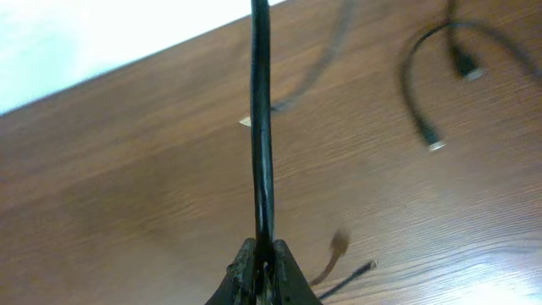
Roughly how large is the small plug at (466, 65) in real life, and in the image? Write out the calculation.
True span ≈ 5.4 cm
Opposite edges: (454, 44), (474, 79)
Span in the image = sqrt((474 - 454)^2 + (79 - 44)^2) = 40 px
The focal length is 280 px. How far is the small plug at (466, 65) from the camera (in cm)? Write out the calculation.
Distance from the camera = focal length * true span / span in the image = 280 * 5.4 / 40 = 37.8 cm
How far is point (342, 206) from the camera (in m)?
0.359
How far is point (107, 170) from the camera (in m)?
0.408
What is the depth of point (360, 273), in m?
0.347
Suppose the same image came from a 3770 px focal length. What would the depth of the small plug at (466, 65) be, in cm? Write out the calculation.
Distance from the camera = focal length * true span / span in the image = 3770 * 5.4 / 40 = 508.9 cm
